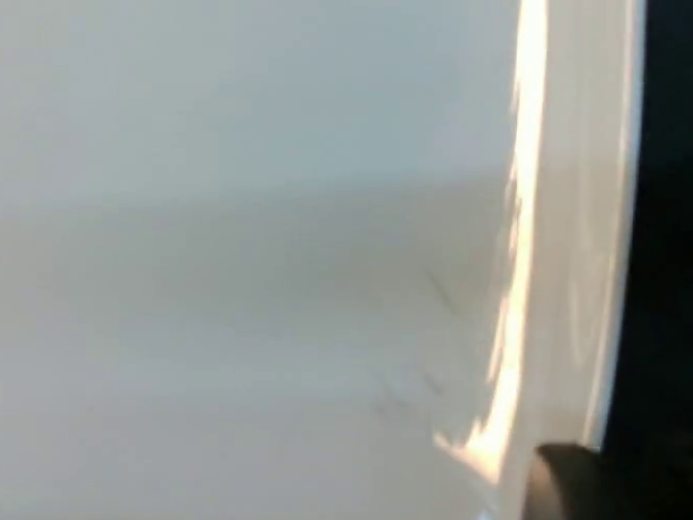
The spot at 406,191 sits 17.0 cm from the camera.
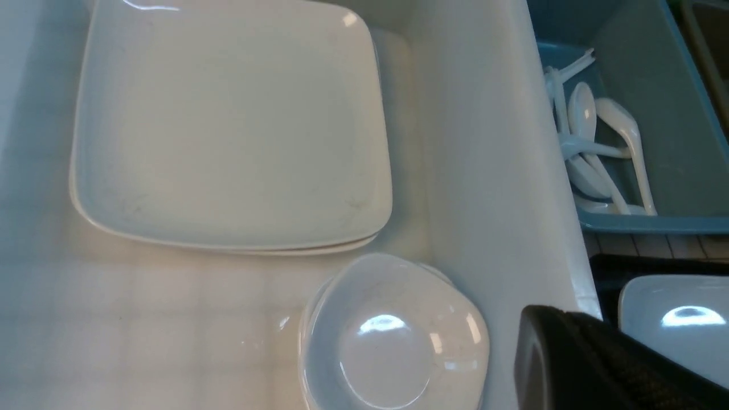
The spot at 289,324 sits 38.5 cm from the camera.
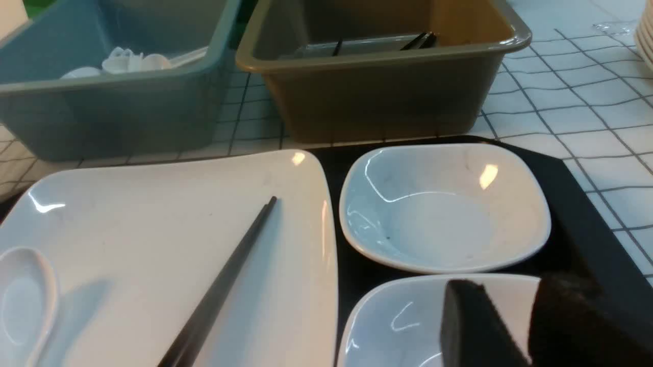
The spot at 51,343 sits 27.8 cm from the camera.
